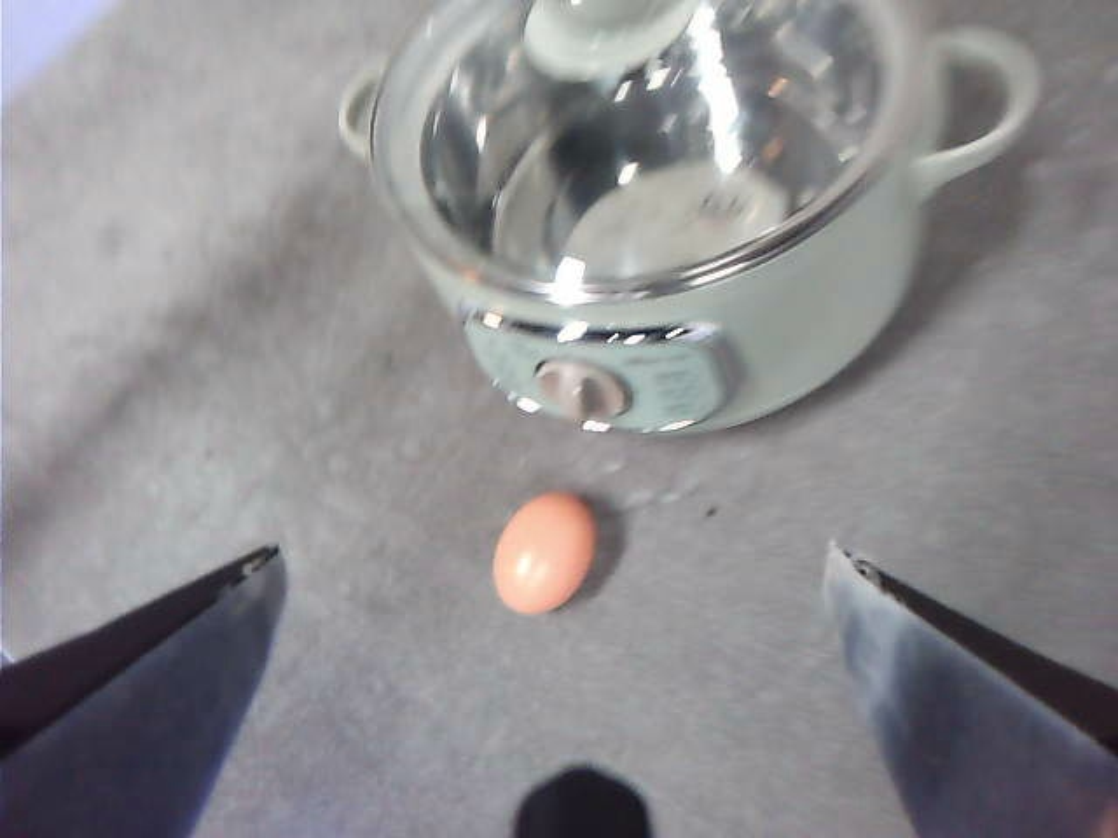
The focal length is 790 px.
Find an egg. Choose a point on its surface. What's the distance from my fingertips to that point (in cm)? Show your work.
Where the fingertips would meet: pixel (572, 568), depth ≈ 13.4 cm
Egg: pixel (545, 545), depth ≈ 35.1 cm
Forward = object depth − fingertip depth = 35.1 − 13.4 = 21.7 cm
Right of the fingertips ≈ -1.2 cm
Down from the fingertips ≈ 3.2 cm
Straight-line distance = √(forward² + right² + down²) = √(21.7² + (-1.2)² + 3.2²) = 22.0 cm
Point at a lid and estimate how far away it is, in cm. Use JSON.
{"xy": [577, 149], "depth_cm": 44.0}
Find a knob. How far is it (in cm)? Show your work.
Location: (580, 391)
Edges: (540, 390), (626, 390)
Span in pixels = 626 − 540 = 86 px
True span ≈ 3.6 cm
Depth = focal length × true span ÷ span in pixels = 790 × 3.6 ÷ 86 = 33.1 cm
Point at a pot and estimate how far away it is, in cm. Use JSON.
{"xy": [657, 199], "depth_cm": 45.0}
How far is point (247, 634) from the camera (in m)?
0.113
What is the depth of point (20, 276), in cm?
59.5
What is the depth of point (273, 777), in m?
0.372
